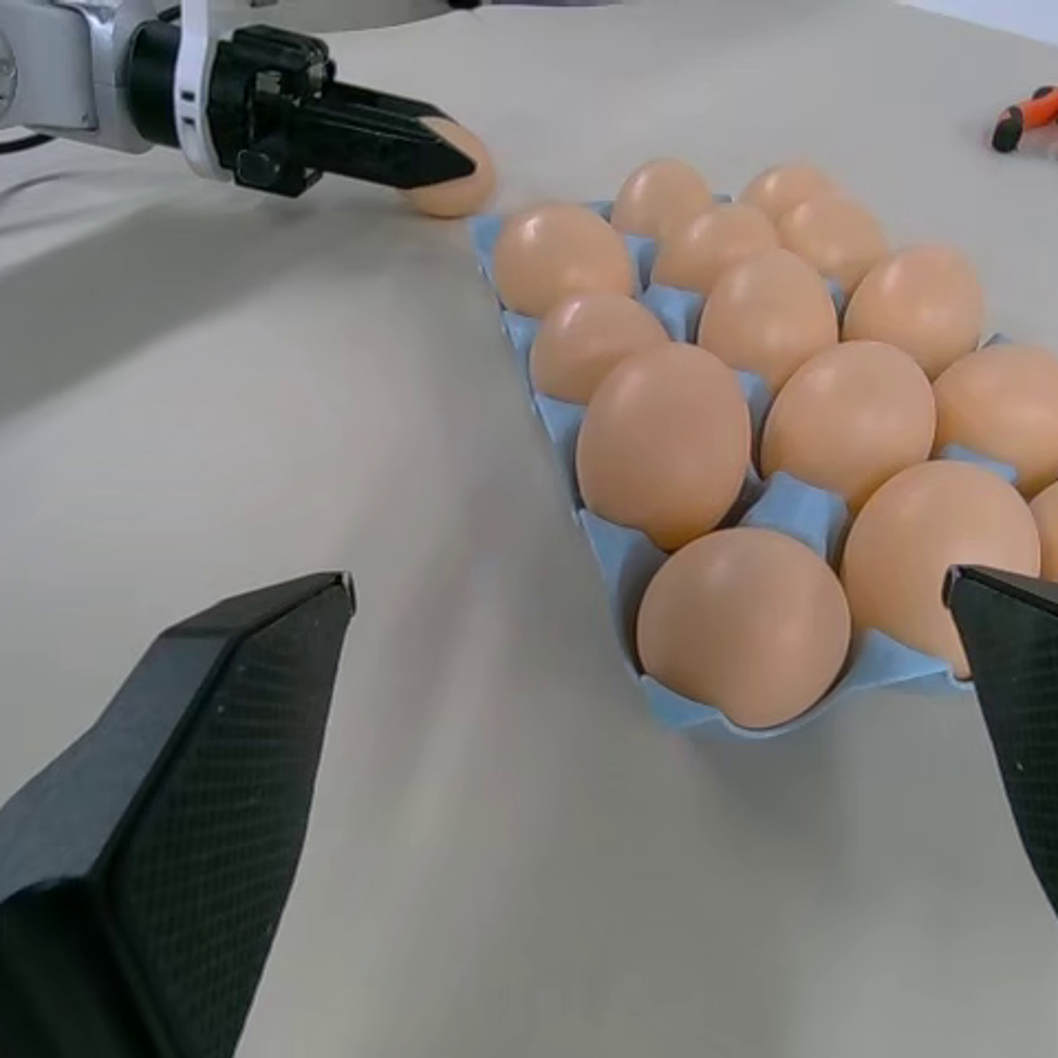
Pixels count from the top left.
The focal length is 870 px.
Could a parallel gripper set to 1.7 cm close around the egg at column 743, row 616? No.
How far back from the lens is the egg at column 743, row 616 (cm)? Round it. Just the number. 17
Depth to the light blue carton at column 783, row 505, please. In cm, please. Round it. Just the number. 20
